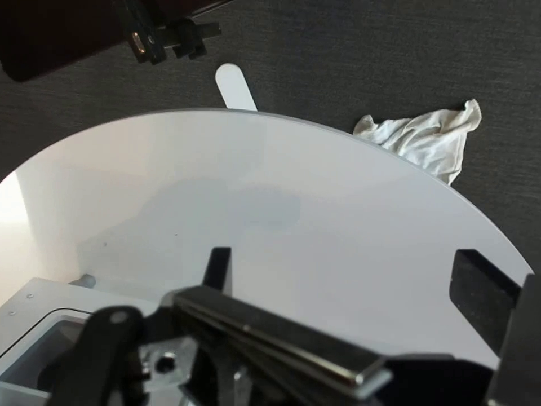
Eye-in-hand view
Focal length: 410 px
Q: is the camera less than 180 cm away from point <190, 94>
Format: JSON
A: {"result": true}
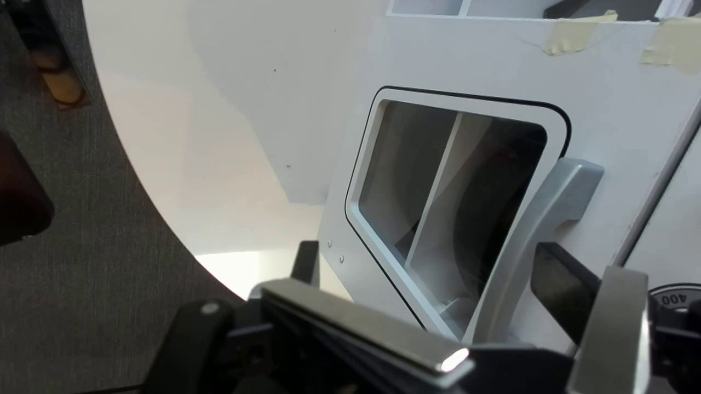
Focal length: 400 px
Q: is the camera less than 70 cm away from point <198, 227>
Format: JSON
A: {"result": true}
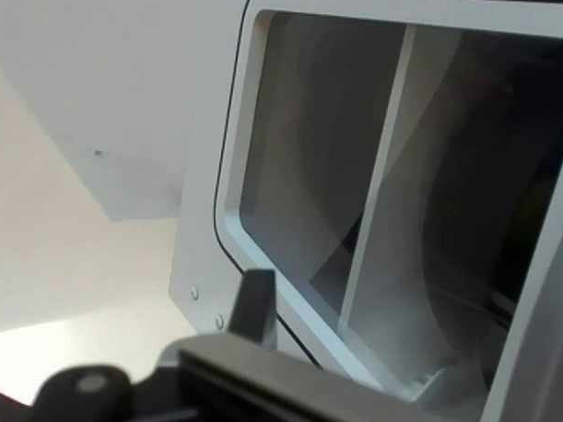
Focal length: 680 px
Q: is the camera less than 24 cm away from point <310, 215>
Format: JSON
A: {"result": false}
